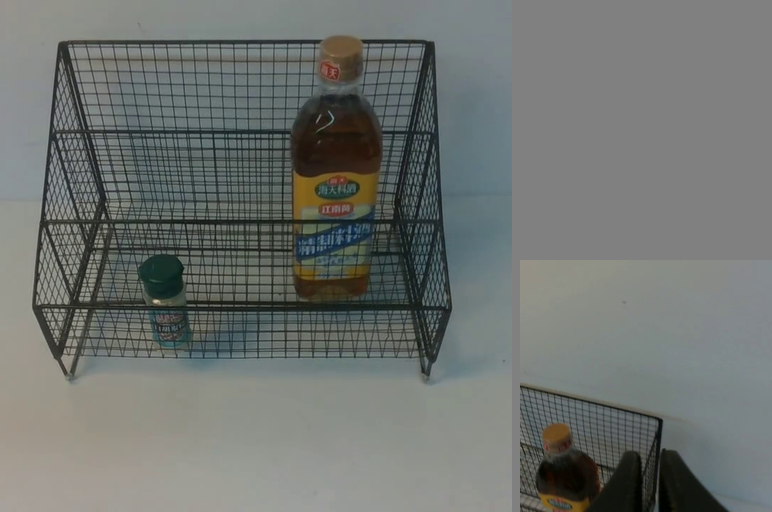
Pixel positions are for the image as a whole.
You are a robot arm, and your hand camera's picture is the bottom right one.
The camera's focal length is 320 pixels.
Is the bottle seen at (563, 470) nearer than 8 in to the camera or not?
no
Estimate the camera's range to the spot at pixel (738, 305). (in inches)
15.4 in
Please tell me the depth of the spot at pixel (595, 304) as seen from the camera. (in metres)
0.450 m
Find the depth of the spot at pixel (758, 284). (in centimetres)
36.9 cm
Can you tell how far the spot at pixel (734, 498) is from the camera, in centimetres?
65.1 cm
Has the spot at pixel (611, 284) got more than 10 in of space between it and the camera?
yes
